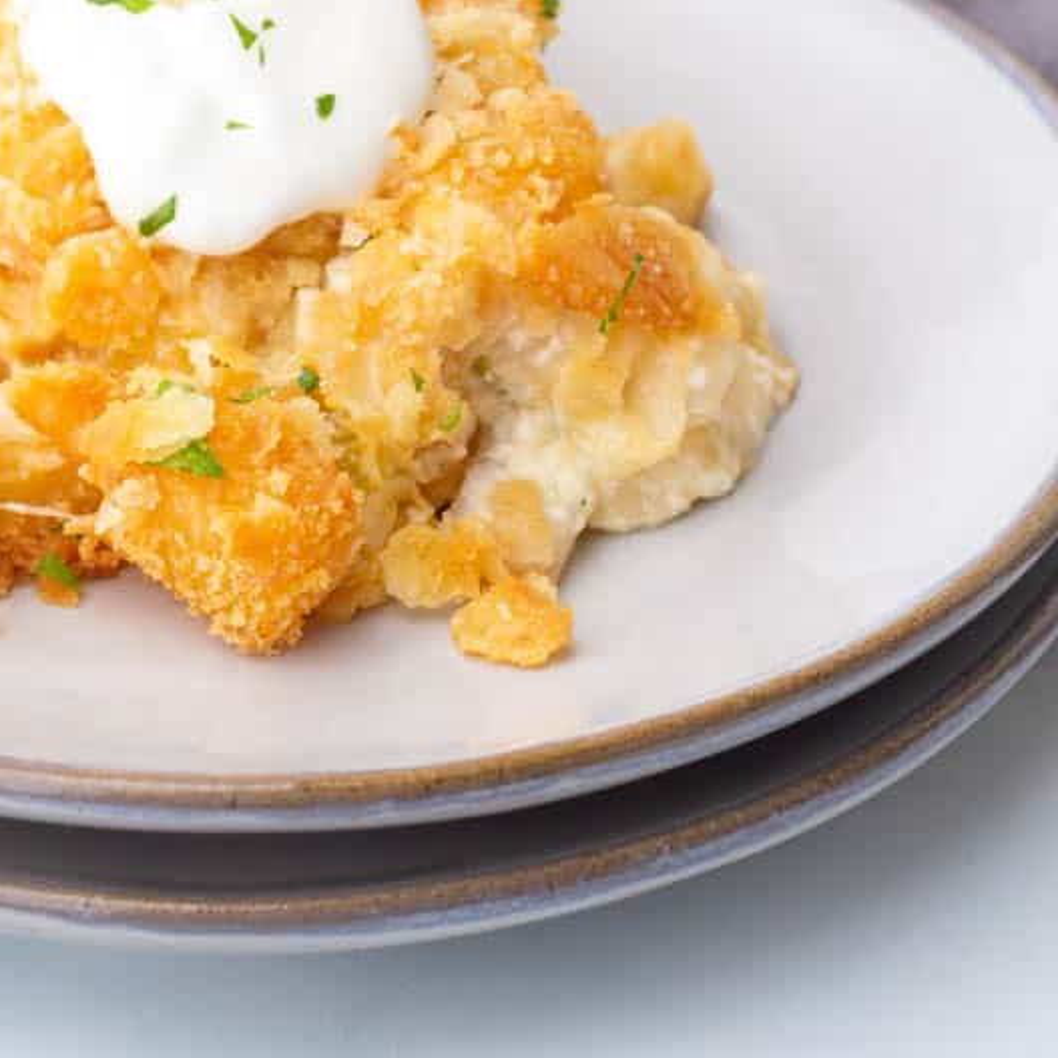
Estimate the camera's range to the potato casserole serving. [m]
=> 0.544 m
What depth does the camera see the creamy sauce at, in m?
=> 0.544 m
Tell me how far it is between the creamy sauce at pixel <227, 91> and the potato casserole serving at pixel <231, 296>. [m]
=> 0.022 m
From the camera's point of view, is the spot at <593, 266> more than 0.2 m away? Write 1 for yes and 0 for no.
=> 1
